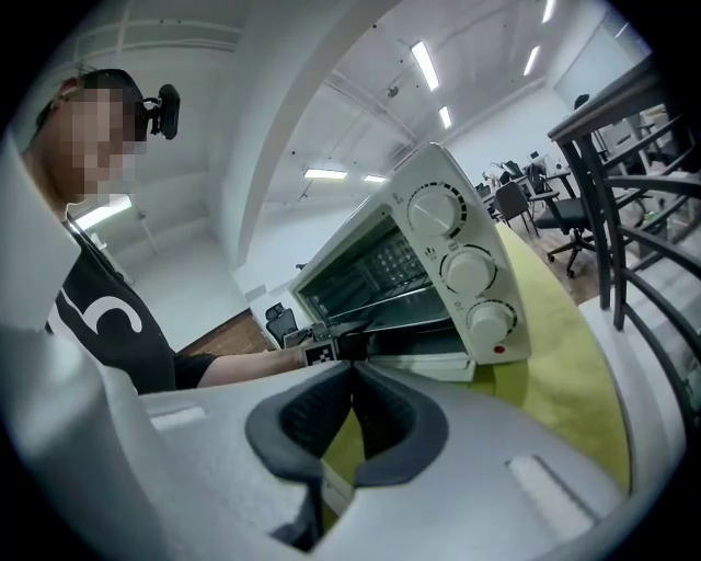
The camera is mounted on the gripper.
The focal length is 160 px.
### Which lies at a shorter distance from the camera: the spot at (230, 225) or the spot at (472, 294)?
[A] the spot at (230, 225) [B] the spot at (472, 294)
[B] the spot at (472, 294)

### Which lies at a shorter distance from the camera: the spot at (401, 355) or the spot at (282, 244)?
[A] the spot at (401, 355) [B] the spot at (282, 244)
[A] the spot at (401, 355)

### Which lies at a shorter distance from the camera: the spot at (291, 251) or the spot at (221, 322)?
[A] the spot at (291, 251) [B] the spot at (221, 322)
[B] the spot at (221, 322)

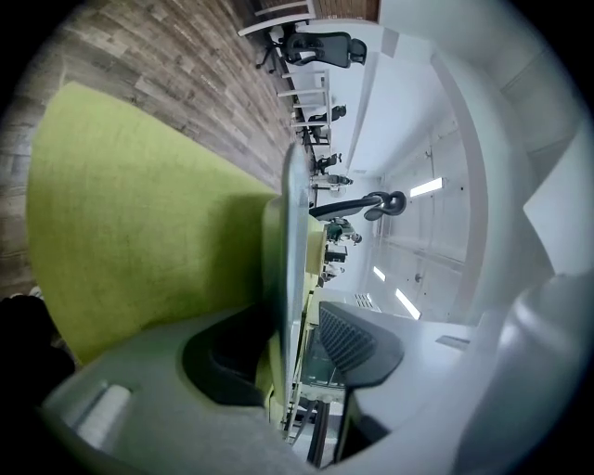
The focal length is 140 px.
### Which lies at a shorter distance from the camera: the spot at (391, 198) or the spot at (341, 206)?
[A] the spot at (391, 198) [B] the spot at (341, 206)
[B] the spot at (341, 206)

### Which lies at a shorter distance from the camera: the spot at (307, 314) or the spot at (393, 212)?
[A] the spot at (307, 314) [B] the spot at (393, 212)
[A] the spot at (307, 314)

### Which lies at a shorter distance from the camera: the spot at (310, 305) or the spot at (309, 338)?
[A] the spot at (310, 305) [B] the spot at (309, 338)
[B] the spot at (309, 338)

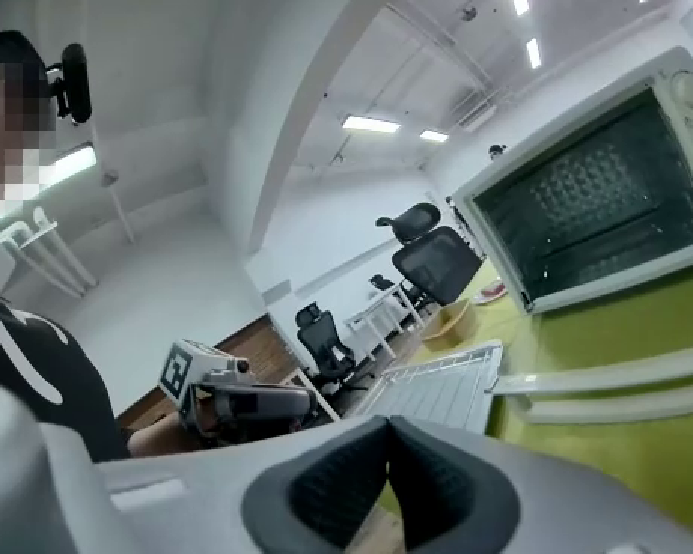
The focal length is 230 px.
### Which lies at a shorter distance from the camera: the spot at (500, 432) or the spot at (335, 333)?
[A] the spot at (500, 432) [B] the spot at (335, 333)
[A] the spot at (500, 432)

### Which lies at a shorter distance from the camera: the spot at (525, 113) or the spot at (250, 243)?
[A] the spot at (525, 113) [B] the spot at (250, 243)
[B] the spot at (250, 243)

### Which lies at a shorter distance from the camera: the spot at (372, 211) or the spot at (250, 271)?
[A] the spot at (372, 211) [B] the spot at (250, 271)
[B] the spot at (250, 271)

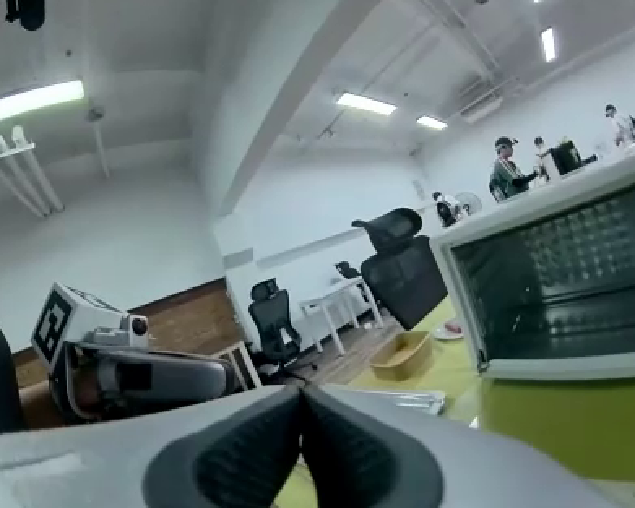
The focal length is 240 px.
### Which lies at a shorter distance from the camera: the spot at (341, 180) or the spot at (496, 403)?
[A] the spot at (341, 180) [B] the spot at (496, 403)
[B] the spot at (496, 403)

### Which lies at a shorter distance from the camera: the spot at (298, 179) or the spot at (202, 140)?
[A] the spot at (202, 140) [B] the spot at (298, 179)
[A] the spot at (202, 140)

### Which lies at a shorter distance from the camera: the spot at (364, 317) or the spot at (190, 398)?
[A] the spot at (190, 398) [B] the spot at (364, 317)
[A] the spot at (190, 398)

